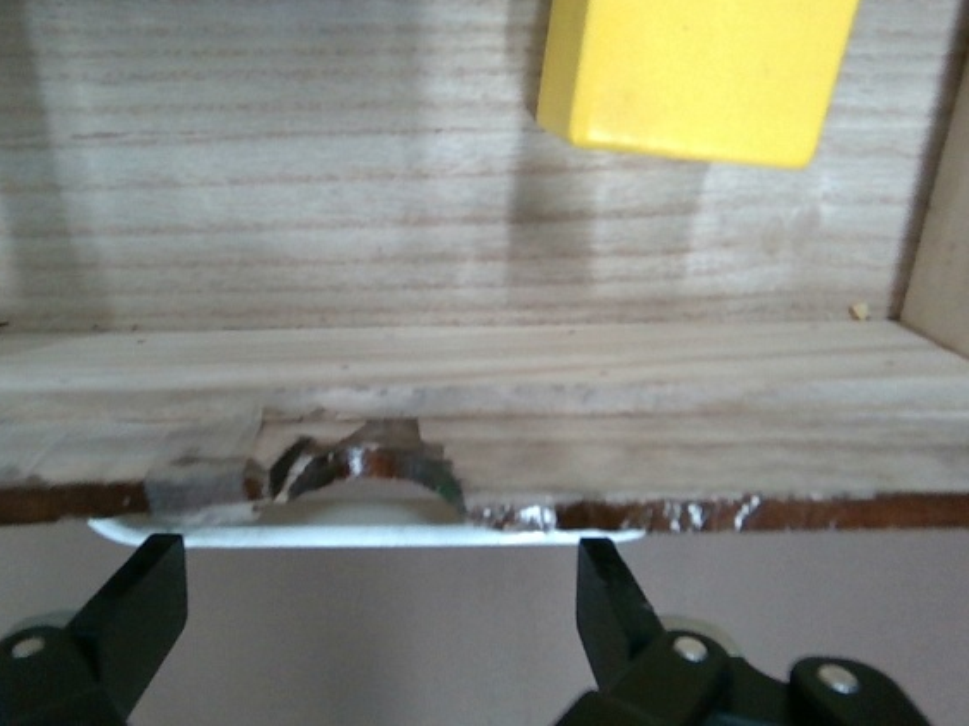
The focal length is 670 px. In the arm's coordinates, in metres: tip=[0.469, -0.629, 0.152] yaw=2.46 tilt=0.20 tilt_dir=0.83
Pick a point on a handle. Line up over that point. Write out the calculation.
Handle: pixel (367, 534)
Going straight down, the gripper lands at: (385, 537)
Offset right in the image ≈ -0.005 m
Offset up in the image ≈ 0.001 m
Image right, in the arm's axes = (cos(yaw), sin(yaw)) = (cos(2.46), sin(2.46)) = (-0.777, 0.630)
Image up, in the arm's axes = (-sin(yaw), cos(yaw)) = (-0.630, -0.777)
Move = offset right × image right + offset up × image up = -0.005 × (-0.777, 0.630) + 0.001 × (-0.630, -0.777) = (0.003, -0.004) m
Target = tip + move = (0.469, -0.629) + (0.003, -0.004) = (0.472, -0.633) m
Distance to move = √(0.003² + (-0.004)²) = 0.005 m
Lined up to begin with (within 0.02 m)? 0.005 < 0.02, so yes
